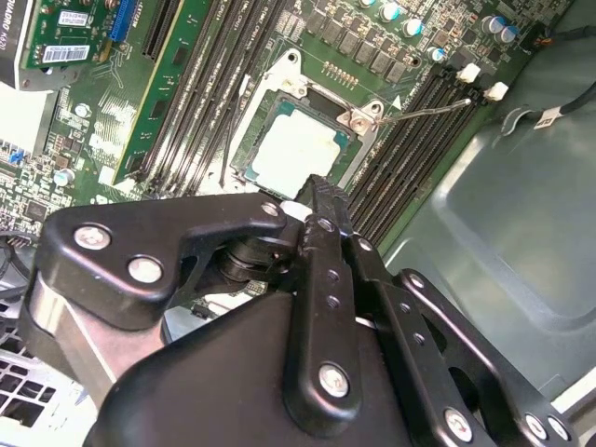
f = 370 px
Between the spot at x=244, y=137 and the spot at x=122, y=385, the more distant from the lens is the spot at x=244, y=137.
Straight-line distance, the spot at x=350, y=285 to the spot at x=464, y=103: 16.9 centimeters.
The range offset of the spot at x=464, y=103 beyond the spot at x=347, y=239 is 8.3 centimeters.
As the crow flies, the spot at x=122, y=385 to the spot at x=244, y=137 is 18.3 centimeters.
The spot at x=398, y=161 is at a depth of 23.0 centimeters.
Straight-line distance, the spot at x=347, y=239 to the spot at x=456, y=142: 13.8 centimeters.
